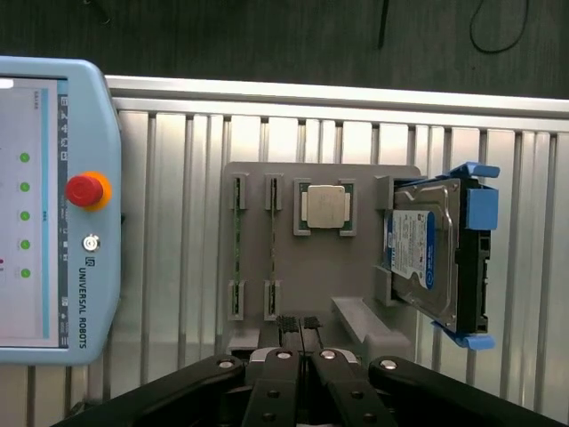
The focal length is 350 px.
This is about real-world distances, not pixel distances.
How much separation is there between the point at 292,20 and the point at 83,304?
1.193 meters

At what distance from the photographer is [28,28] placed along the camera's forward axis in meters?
1.183

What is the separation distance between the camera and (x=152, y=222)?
0.373m

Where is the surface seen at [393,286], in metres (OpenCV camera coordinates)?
(0.105, 0.066, 0.336)

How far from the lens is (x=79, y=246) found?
334 millimetres

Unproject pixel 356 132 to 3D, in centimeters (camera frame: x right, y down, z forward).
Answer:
(7.8, -9.1, 37.7)

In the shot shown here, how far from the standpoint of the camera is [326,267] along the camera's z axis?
0.371 meters

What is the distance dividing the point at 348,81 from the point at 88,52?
2.954 ft

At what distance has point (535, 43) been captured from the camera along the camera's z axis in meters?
1.266

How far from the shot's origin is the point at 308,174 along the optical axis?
36.9 centimetres

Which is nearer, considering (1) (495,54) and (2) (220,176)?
(2) (220,176)

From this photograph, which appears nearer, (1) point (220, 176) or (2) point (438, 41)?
(1) point (220, 176)

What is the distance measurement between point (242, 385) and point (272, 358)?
0.040 feet

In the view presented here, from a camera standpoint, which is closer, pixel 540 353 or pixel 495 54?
pixel 540 353

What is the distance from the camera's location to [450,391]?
88 millimetres

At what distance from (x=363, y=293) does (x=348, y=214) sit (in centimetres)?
8.6

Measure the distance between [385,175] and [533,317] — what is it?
0.233 meters

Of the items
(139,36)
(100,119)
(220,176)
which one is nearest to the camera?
(100,119)

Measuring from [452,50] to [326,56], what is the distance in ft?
1.502

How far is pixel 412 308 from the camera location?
37.6cm

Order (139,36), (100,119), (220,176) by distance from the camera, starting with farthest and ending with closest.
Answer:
1. (139,36)
2. (220,176)
3. (100,119)

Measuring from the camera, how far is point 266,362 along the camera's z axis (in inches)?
4.06

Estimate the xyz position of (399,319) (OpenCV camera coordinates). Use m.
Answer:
(0.125, 0.110, 0.376)
